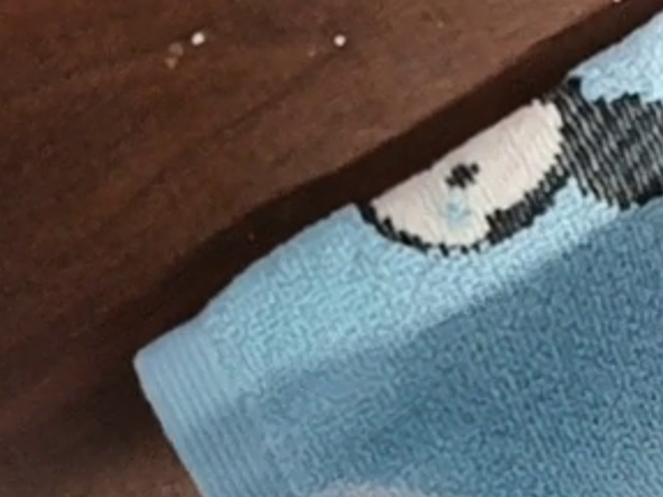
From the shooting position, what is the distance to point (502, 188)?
0.14 m

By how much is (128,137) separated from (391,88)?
0.05m

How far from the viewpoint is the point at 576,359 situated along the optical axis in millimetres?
144

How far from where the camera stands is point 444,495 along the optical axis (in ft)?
0.47

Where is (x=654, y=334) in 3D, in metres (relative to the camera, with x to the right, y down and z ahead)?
(0.064, 0.017, 0.145)

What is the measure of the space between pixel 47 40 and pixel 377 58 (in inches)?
2.28

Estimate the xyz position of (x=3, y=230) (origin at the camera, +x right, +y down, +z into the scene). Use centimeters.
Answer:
(-5.8, -0.4, 12.9)

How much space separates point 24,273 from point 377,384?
2.63 inches

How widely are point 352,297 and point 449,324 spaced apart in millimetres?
19

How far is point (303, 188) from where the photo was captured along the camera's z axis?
0.14 m

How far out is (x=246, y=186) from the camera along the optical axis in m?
0.13

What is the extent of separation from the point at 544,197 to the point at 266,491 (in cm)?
7.5

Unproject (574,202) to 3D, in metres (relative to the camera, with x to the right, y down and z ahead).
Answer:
(0.045, -0.009, 0.141)

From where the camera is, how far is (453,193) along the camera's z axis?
138mm

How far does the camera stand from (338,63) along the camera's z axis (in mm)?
133

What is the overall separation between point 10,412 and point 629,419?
0.12m

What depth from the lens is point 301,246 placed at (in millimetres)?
136

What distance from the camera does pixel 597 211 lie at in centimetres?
14.2
